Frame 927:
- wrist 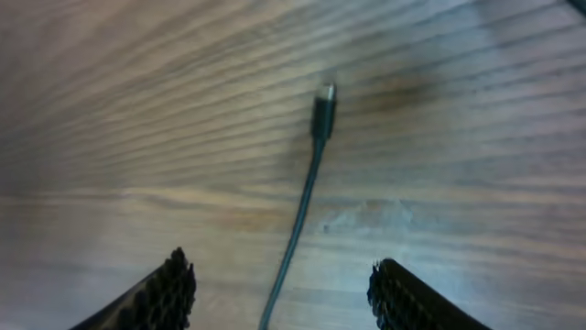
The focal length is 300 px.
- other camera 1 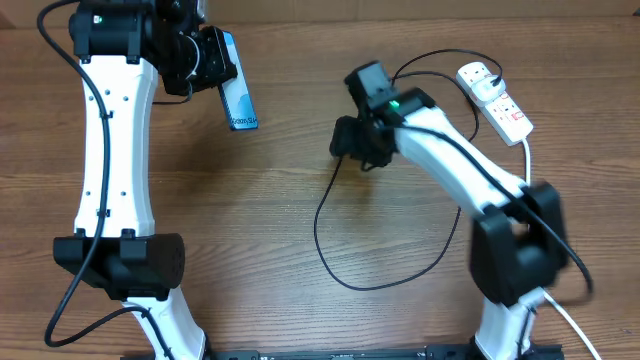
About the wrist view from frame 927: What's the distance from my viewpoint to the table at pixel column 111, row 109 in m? 0.200 m
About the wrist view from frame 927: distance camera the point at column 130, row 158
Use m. 0.207 m
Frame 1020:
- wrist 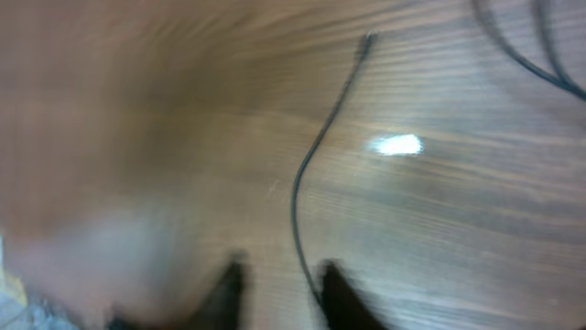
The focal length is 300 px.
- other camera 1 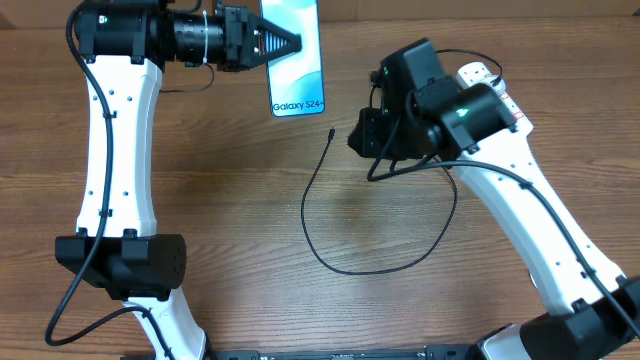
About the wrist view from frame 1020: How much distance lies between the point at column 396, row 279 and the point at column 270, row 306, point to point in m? 0.165 m
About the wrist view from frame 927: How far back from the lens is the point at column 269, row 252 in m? 0.193 m
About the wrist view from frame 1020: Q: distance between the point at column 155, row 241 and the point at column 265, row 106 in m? 0.280 m
